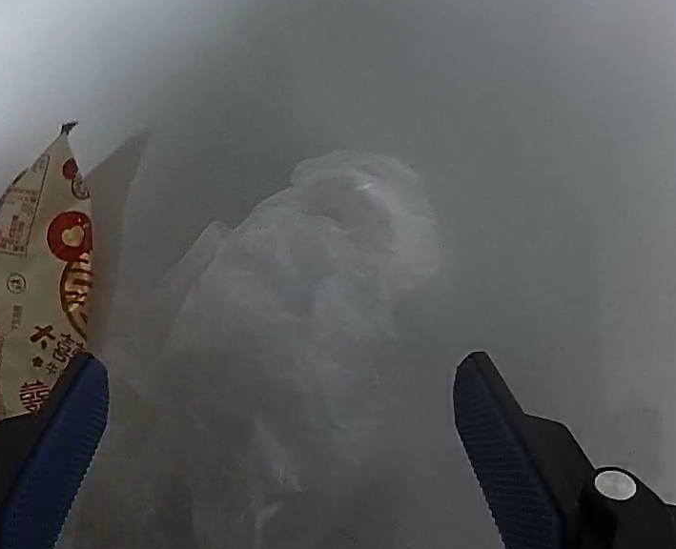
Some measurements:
**Question:** Which of the spot at 558,506 or the spot at 303,140 is the shorter distance from the camera?
**Answer:** The spot at 558,506

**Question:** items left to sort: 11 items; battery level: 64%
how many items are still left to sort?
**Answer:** there are 11 items left to sort.

**Question:** How far into the scene is the red-and-cream snack wrapper seen at 30,282, counting from the camera (mm)?
**Answer:** 154 millimeters

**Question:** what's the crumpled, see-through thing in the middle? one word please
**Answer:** plastic

**Question:** The spot at 501,361 — depth (mm)?
**Answer:** 143 millimeters

**Question:** Tell me the depth offset from the spot at 553,443 to the spot at 39,344. [mm]
**Answer:** 60 millimeters

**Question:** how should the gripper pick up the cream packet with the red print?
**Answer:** grip it gently so you don't crush whatever might be inside.

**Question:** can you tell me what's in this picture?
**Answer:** a crumpled see-through plastic bag lies on a plain pale grey surface, with a cream packet with red print at the left and two blue-padded gripper fingers at the bottom.

